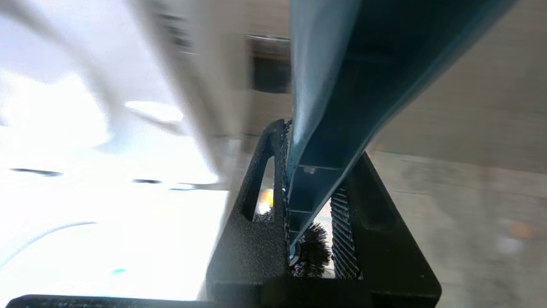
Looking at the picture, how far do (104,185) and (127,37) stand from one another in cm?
31.7

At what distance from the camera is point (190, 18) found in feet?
0.842

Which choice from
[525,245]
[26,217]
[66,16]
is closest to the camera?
[66,16]

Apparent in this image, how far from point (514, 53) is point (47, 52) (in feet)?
2.278

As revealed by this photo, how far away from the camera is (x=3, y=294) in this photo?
48.2cm

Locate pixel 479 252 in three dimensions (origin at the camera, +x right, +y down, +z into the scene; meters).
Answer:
(0.540, 0.258, 0.796)

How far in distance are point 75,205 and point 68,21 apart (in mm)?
332

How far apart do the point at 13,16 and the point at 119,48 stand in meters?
0.108

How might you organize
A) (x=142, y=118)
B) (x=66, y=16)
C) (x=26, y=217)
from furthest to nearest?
1. (x=26, y=217)
2. (x=142, y=118)
3. (x=66, y=16)

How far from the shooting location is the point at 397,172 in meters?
0.899

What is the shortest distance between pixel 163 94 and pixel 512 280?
3.050 ft

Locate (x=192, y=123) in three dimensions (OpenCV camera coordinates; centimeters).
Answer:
(-8.6, -3.3, 32.7)

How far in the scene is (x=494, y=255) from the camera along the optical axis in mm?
793

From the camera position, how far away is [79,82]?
0.323 m

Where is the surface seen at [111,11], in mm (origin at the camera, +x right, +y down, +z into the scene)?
(-120, -105, 224)

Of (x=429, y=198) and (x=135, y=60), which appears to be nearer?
(x=135, y=60)

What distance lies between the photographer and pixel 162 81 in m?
0.278

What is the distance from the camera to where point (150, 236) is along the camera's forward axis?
1.483ft

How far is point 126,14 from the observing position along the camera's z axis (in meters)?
0.225

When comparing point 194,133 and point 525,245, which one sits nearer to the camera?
point 194,133

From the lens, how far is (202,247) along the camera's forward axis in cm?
44.5

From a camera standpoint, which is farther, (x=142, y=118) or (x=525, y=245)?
(x=525, y=245)

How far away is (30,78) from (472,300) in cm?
96.7
